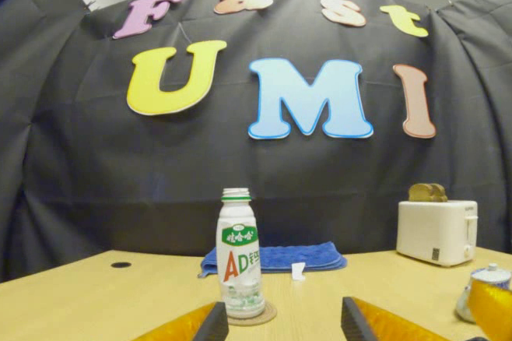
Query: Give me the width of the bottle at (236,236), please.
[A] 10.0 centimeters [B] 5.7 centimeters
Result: [B]
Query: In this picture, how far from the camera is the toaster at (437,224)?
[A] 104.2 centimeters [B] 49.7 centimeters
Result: [B]
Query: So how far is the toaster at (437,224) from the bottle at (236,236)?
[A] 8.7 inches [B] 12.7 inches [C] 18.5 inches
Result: [C]
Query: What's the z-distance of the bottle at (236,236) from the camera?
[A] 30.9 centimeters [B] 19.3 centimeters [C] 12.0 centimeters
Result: [A]
